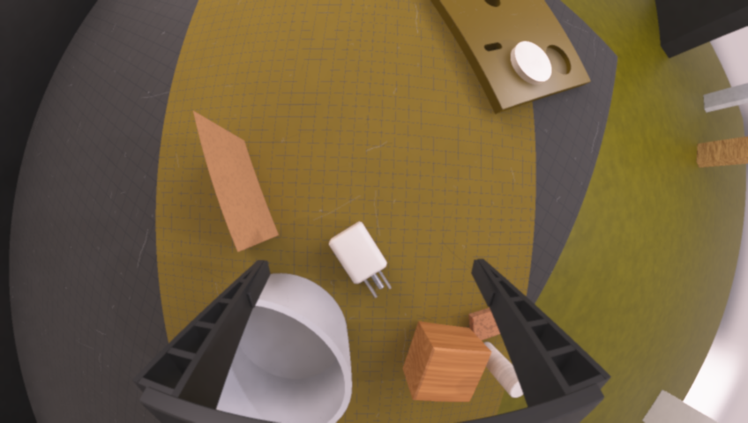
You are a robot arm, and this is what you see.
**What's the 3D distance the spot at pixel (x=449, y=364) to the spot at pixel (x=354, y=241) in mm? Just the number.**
116

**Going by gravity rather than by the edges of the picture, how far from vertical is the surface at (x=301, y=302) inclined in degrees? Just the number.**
2

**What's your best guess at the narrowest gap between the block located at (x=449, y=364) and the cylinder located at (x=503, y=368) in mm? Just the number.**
17

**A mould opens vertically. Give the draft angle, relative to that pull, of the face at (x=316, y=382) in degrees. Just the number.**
4

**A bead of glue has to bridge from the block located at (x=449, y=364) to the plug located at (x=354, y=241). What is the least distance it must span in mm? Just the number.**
46

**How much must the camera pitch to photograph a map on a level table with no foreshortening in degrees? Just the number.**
4

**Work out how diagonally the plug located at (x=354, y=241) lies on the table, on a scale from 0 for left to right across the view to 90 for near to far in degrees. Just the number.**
58

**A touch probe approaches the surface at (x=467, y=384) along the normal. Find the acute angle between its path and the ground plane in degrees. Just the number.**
90

